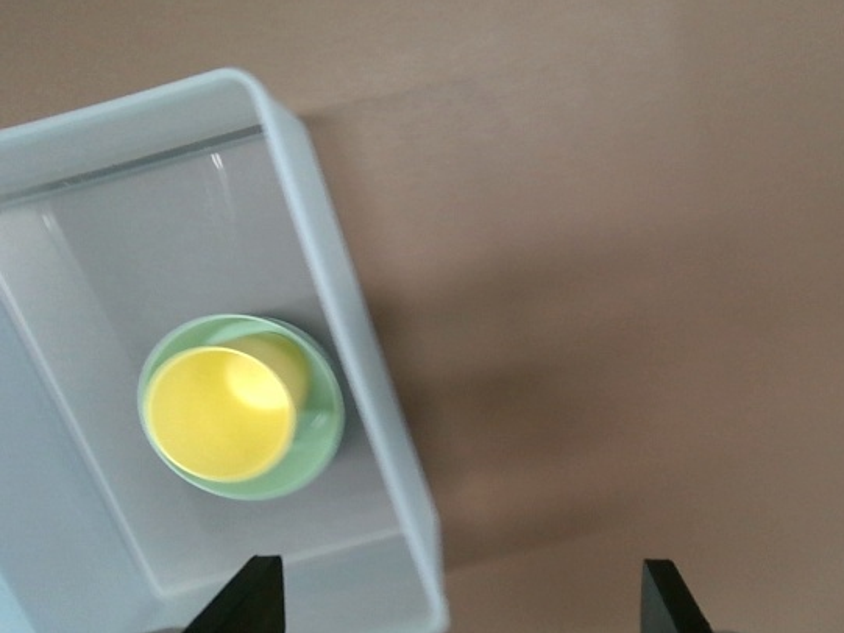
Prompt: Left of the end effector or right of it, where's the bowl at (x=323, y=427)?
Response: Hmm, left.

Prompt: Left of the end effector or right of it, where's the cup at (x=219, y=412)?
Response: Hmm, left.

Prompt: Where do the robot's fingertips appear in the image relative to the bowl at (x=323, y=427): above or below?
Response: In the image, the robot's fingertips are below the bowl at (x=323, y=427).

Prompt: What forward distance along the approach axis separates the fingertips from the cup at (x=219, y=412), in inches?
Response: Still 7.0 in.

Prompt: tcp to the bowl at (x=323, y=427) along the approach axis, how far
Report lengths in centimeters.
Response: 21.3 cm more.

